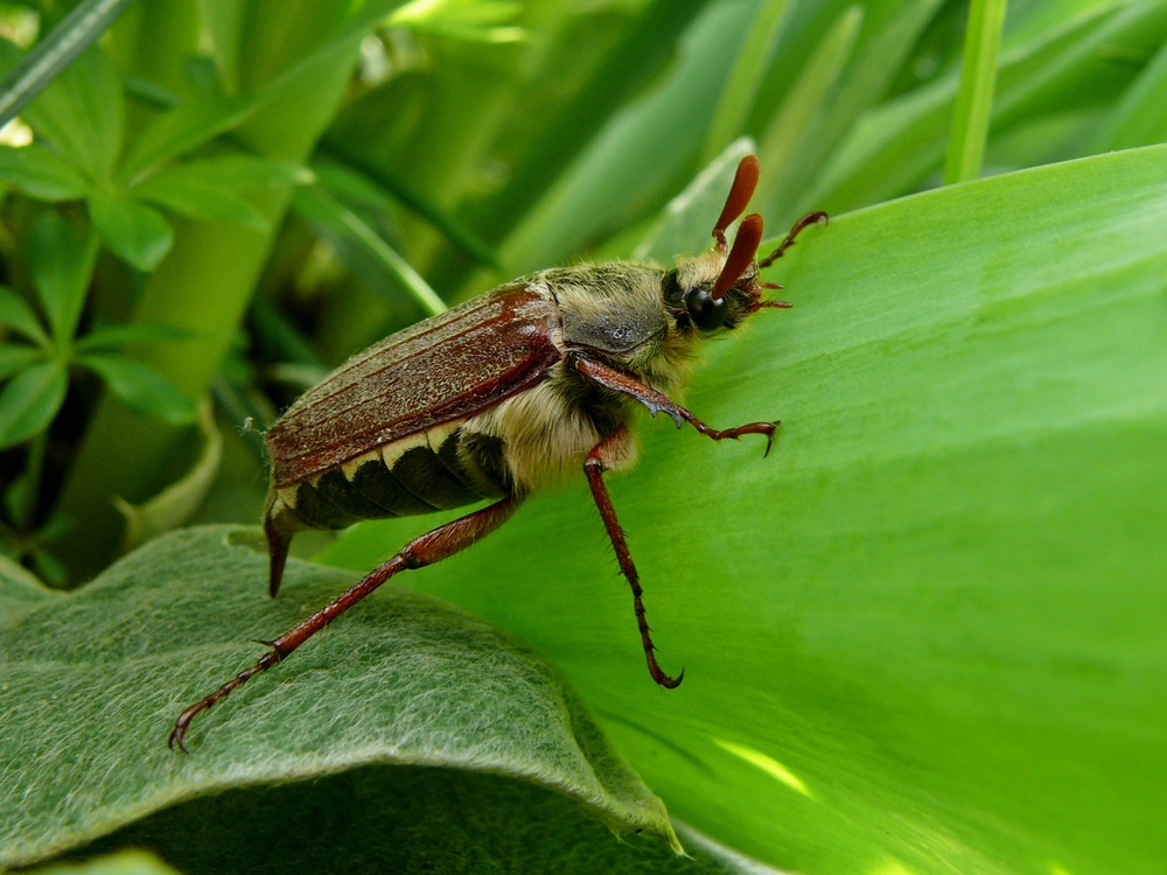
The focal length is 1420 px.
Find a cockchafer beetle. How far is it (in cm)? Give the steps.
Pixel: (505, 407)
Endpoints: (169, 739), (823, 216)
Apparent span = √((823 - 169)² + (739 - 216)²) = 837 px
Physical span ≈ 4.0 cm
Distance from the camera = focal length × physical span / apparent span = 1420 × 4.0 / 837 = 6.8 cm
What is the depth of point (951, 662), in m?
0.04
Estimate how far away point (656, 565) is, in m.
0.05
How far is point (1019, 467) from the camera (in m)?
0.04
